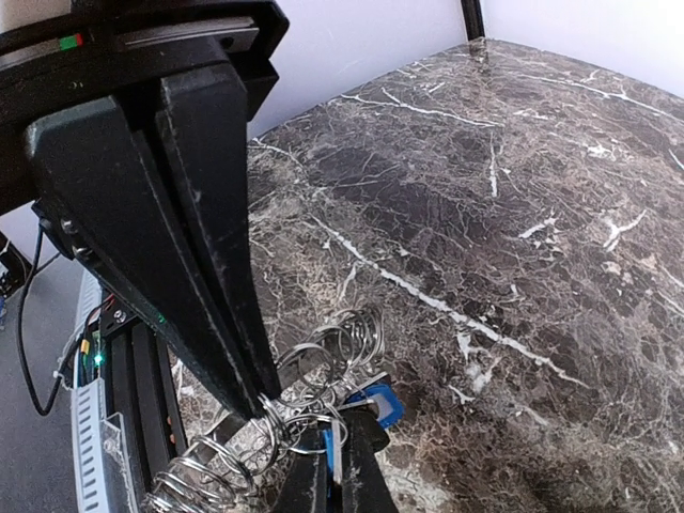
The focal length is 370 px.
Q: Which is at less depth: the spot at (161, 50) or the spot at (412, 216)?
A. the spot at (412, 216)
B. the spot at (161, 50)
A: B. the spot at (161, 50)
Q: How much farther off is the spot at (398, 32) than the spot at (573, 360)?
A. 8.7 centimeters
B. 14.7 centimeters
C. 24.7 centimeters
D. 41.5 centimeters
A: D. 41.5 centimeters
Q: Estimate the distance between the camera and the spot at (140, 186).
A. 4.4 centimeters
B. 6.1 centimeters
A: B. 6.1 centimeters
